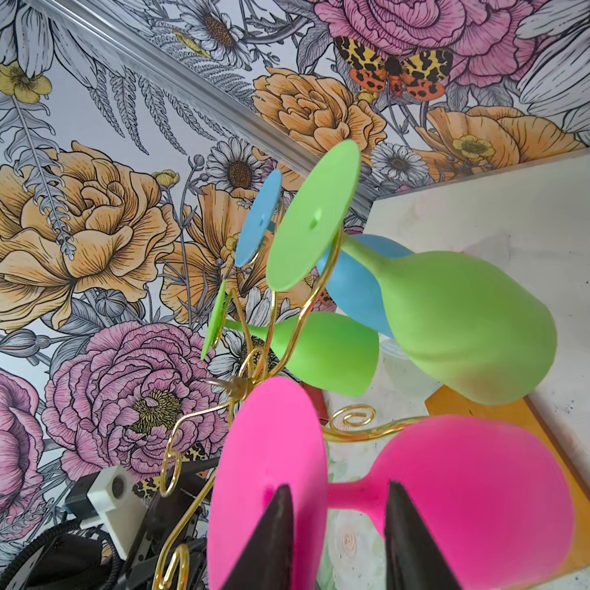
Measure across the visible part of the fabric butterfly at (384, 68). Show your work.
Real span ≈ 13.5 cm
Opposite edges: (348, 64), (447, 76)
Span in the image = √((447 - 348)² + (76 - 64)²) = 100 px
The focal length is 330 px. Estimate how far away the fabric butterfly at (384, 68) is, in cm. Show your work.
Depth = focal length × real span / span in the image = 330 × 13.5 / 100 = 44.5 cm
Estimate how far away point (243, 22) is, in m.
0.46
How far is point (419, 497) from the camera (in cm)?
13.2
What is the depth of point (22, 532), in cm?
61.0
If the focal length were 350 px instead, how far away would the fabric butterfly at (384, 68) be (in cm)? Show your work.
Depth = focal length × real span / span in the image = 350 × 13.5 / 100 = 47.2 cm
